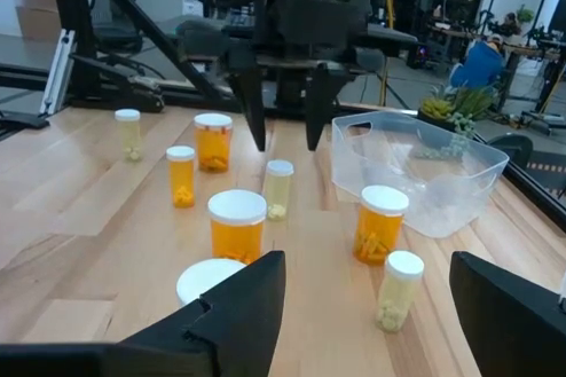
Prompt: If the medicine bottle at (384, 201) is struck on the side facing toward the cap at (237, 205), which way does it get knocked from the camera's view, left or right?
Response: Right.

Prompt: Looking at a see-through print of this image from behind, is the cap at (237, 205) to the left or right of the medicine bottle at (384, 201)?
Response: Right.

